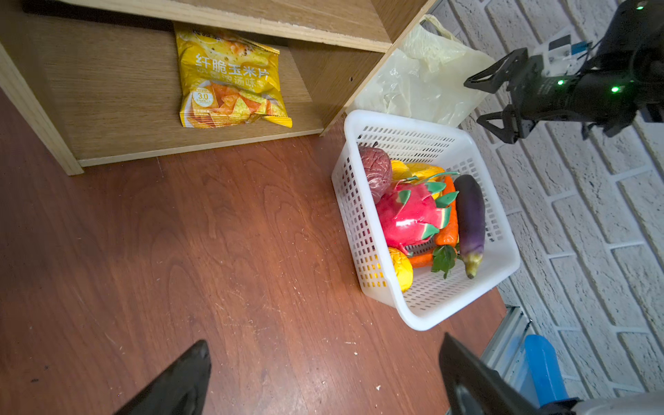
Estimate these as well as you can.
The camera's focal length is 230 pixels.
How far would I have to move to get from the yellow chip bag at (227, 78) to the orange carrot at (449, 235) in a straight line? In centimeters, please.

41.0 cm

